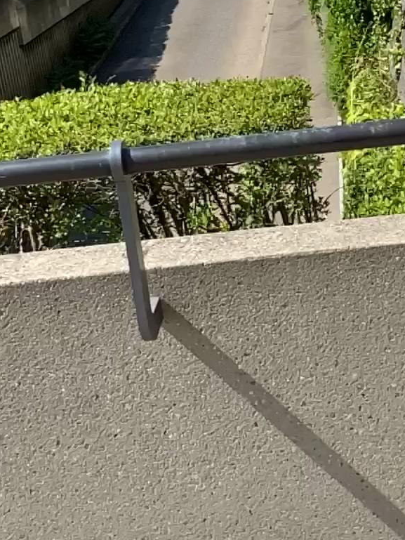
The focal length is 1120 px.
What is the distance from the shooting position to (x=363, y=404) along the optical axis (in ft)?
7.60

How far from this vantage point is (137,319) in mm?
2297

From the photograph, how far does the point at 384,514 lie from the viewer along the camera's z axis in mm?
2415

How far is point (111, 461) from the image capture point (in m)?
2.42

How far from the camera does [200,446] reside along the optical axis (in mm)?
2390

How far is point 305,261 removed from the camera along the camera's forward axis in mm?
2214

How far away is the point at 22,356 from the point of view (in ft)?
7.70
